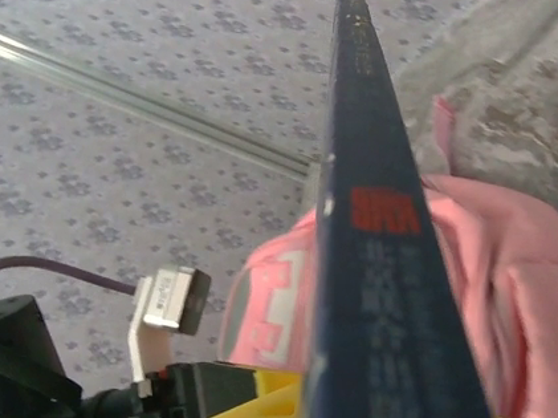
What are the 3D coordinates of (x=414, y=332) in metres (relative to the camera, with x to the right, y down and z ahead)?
(0.014, 0.013, 0.052)

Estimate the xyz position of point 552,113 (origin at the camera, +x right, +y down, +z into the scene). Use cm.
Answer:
(21.3, -7.5, 38.2)

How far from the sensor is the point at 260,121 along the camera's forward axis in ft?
3.047

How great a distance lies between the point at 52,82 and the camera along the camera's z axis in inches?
35.27

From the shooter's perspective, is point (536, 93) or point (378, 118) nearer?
point (378, 118)

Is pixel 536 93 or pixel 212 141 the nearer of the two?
pixel 536 93

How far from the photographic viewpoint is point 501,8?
1.662ft

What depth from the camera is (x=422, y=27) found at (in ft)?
2.136

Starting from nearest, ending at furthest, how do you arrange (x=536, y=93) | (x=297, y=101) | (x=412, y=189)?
(x=412, y=189) → (x=536, y=93) → (x=297, y=101)

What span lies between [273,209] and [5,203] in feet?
1.379

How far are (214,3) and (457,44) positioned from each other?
13.10 inches

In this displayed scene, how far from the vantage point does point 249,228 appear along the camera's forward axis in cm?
93.2

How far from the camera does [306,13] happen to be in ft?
2.239

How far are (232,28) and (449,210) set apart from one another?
1.669ft

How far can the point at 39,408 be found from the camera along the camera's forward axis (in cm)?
30.6

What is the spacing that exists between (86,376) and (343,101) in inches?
30.39

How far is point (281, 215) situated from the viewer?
96.2 cm

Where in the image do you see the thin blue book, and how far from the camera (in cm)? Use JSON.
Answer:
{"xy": [377, 328], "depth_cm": 5.2}
